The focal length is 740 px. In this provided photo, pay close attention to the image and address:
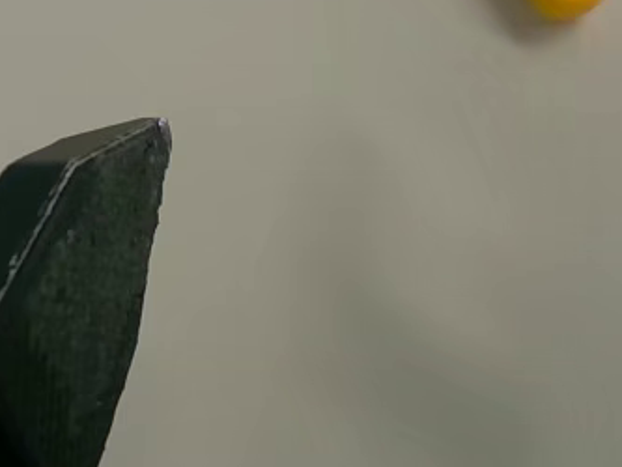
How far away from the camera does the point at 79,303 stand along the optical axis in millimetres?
72

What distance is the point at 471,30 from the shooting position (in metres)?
0.17

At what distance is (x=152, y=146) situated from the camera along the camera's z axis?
0.312ft

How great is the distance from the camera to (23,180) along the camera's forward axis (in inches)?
2.81

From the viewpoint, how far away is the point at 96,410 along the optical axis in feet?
0.25

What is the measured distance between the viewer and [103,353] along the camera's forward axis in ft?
0.26

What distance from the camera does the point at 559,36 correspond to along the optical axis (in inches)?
6.60

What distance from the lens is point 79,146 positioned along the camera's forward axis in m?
0.08
